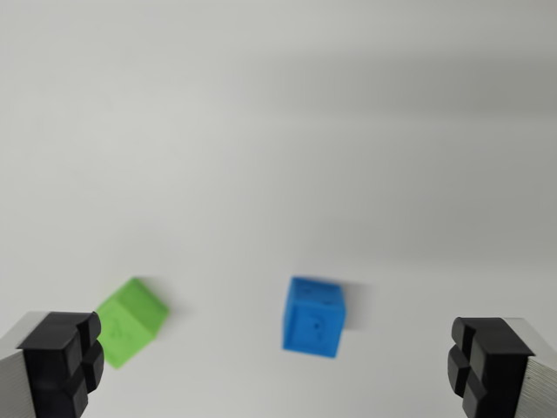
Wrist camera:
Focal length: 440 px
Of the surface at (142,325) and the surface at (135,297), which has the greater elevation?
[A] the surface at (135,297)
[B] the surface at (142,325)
B
